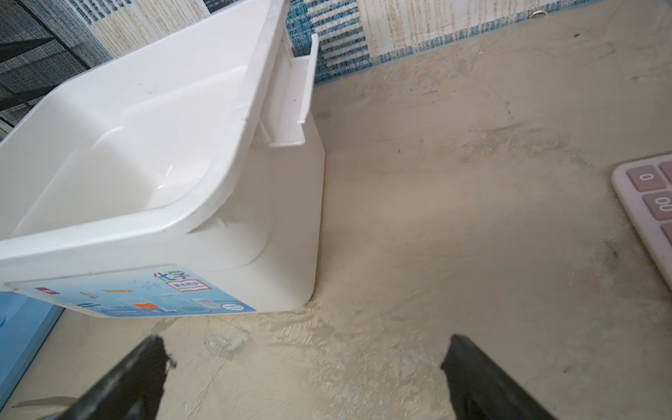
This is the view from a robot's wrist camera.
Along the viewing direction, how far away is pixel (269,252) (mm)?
Its depth is about 202 millimeters.
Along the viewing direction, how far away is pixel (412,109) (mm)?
Its depth is about 369 millimeters.
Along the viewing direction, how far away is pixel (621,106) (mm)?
Its depth is about 289 millimeters.
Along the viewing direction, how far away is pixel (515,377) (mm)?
Its depth is about 215 millimeters.
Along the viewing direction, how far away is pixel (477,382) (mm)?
Its depth is about 86 millimeters.
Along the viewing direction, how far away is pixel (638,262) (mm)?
Its depth is about 228 millimeters.
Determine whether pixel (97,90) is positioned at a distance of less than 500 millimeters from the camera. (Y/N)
Y
